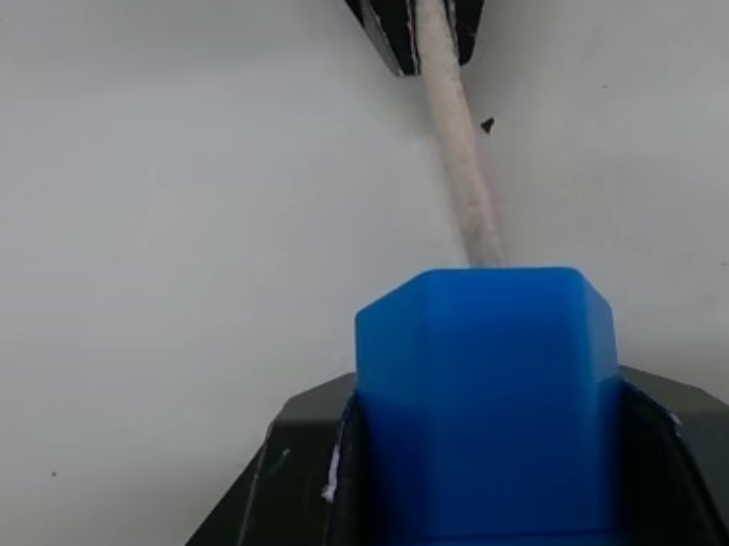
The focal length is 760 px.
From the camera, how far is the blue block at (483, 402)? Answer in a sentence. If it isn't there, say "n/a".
The distance between the camera and the blue block at (483, 402) comes out to 75 mm.
